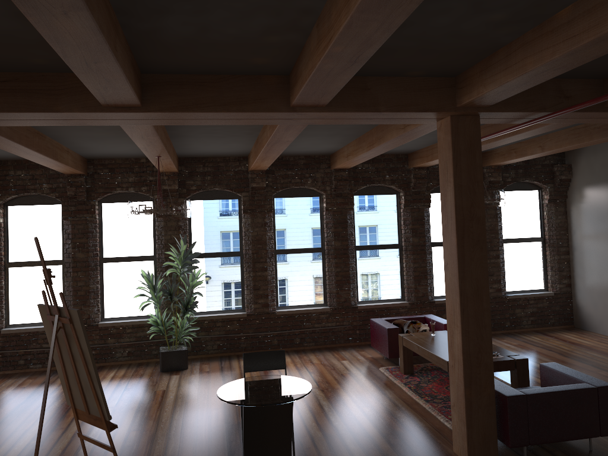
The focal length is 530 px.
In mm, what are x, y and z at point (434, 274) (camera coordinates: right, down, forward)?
(2441, 1317, 9851)

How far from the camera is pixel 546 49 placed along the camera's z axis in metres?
3.36

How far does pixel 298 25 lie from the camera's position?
10.8 ft

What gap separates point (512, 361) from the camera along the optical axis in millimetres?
5905

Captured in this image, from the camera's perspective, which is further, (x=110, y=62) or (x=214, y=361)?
(x=214, y=361)

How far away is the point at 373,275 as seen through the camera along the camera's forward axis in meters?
9.65

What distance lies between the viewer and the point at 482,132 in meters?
7.02

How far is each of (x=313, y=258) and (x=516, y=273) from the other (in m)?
4.02

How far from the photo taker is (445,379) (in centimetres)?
703

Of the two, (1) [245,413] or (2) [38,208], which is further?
(2) [38,208]

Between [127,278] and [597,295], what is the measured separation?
27.2 feet

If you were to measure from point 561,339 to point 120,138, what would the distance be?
26.0 ft

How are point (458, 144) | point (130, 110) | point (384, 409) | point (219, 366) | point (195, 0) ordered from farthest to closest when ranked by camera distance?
1. point (219, 366)
2. point (384, 409)
3. point (458, 144)
4. point (130, 110)
5. point (195, 0)

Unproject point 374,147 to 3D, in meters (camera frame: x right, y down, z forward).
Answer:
(0.93, -0.73, 6.86)

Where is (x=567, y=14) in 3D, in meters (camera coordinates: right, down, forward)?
(1.58, -1.13, 3.16)

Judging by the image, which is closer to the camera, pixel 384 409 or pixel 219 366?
pixel 384 409

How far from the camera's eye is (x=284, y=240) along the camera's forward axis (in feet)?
30.9

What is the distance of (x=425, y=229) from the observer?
969cm

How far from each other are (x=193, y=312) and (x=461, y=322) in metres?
4.73

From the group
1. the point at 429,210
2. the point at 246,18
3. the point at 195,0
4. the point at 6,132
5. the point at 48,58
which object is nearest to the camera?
the point at 195,0

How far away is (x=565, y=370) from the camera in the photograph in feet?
17.3

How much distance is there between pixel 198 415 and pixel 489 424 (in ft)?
10.7

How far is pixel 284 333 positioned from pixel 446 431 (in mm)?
4199
